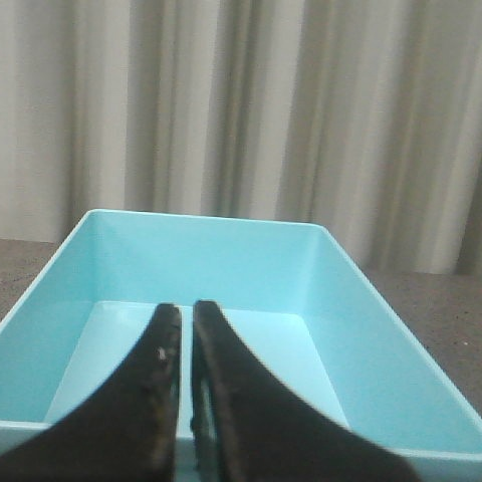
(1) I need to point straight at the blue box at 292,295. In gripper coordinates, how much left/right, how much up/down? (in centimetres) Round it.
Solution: Right 12 cm and down 18 cm.
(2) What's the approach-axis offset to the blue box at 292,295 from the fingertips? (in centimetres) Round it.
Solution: Approximately 36 cm.
